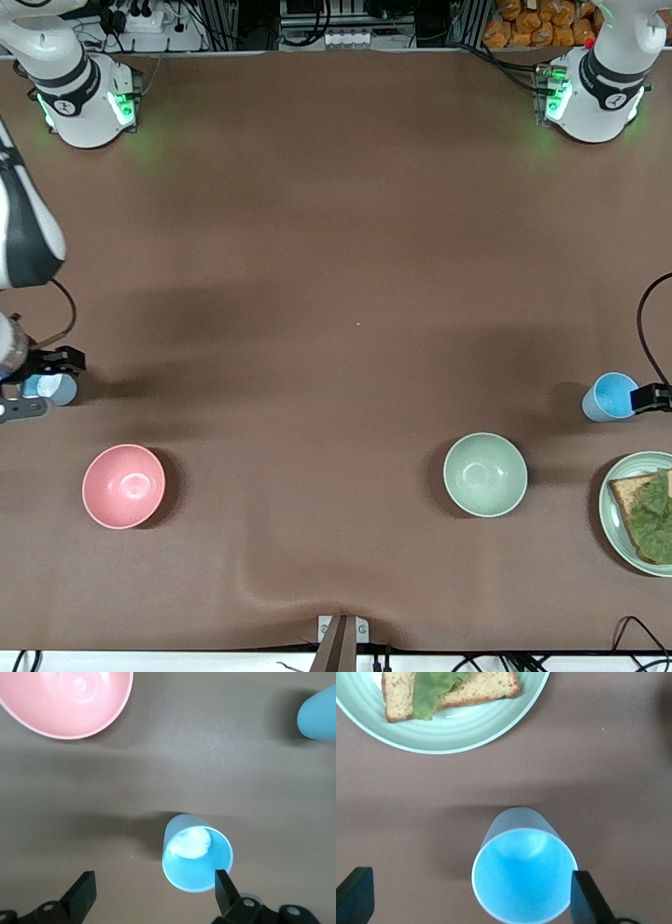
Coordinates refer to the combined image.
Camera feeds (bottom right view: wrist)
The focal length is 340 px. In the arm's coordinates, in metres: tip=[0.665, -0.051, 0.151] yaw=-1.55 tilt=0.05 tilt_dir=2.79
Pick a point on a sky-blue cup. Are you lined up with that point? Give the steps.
Sky-blue cup: at (524, 868)
Where the gripper would land: (485, 805)
Offset right in the picture ≈ 0.035 m
Offset up in the picture ≈ -0.059 m
Picture right, in the arm's axes = (cos(yaw), sin(yaw)) = (cos(-1.55), sin(-1.55)) = (0.021, -1.000)
Picture up, in the arm's axes = (-sin(yaw), cos(yaw)) = (1.000, 0.021)
Move = offset right × picture right + offset up × picture up = 0.035 × (0.021, -1.000) + (-0.059) × (1.000, 0.021) = (-0.058, -0.036) m
Target = tip + move = (0.665, -0.051) + (-0.058, -0.036) = (0.607, -0.087) m
Length of the move = √((-0.058)² + (-0.036)²) = 0.068 m
Lined up (within 0.02 m)? 0.068 ≥ 0.02, so no
